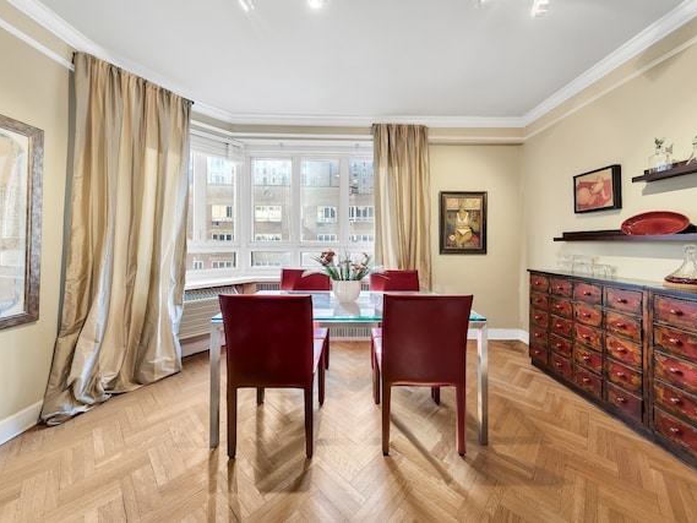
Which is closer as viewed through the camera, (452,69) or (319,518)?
(319,518)

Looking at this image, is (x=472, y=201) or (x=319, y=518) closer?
(x=319, y=518)

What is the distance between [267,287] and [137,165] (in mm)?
1773

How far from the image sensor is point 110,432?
186 centimetres

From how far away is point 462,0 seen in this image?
1.81 m

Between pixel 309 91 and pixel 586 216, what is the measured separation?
2979mm

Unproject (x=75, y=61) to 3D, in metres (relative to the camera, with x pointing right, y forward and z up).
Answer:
(-2.00, 2.11, 1.47)

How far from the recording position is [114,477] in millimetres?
1502

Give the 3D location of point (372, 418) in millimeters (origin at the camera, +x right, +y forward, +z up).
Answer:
(170, 2012, -1096)

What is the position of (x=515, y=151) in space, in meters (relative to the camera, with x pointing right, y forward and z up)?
(2.10, 3.61, 1.39)

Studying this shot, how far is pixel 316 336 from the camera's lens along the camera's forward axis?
2284 millimetres

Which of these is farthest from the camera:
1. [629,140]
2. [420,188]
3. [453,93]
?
[420,188]

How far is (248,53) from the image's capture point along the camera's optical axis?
7.71ft

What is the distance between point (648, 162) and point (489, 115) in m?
1.75

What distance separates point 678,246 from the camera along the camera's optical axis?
1.96 metres

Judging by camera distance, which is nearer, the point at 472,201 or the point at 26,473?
the point at 26,473

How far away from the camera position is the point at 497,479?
4.88 feet

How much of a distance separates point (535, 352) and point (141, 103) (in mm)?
4329

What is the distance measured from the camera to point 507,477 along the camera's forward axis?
1.50m

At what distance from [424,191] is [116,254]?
3.11 meters

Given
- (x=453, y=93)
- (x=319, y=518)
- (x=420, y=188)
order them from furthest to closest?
(x=420, y=188), (x=453, y=93), (x=319, y=518)

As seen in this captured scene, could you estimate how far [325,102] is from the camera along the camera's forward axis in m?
3.14

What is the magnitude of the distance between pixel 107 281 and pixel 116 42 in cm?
186
